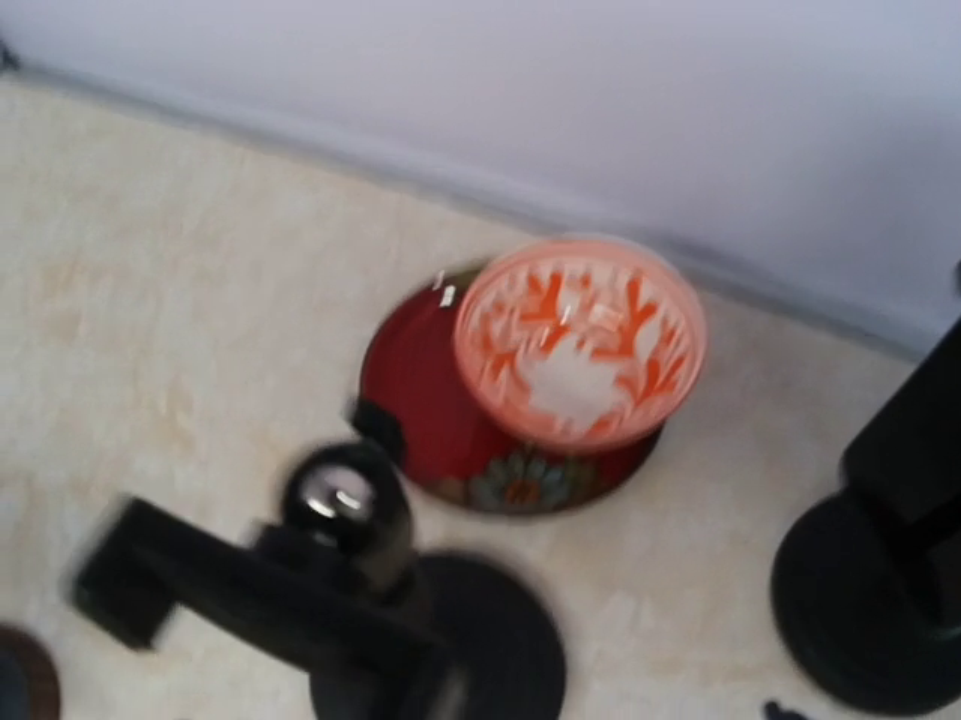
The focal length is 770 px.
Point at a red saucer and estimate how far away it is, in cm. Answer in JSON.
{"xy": [466, 461], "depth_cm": 37.9}
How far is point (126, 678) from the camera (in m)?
0.330
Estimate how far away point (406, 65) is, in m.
0.468
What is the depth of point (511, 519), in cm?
36.9
